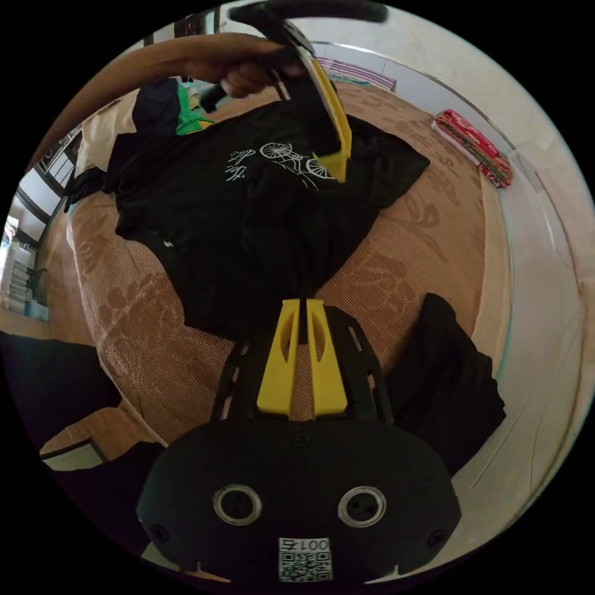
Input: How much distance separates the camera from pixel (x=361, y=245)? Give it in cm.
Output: Around 29.3cm.
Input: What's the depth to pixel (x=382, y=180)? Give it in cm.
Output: Close to 35.2cm.
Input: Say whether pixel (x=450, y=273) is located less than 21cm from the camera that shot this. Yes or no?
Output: No.
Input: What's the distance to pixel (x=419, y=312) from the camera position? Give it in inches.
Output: It's about 10.7in away.
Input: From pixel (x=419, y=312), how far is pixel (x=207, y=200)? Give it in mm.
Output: approx 465mm
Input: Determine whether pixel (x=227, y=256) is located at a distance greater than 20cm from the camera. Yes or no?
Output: Yes.
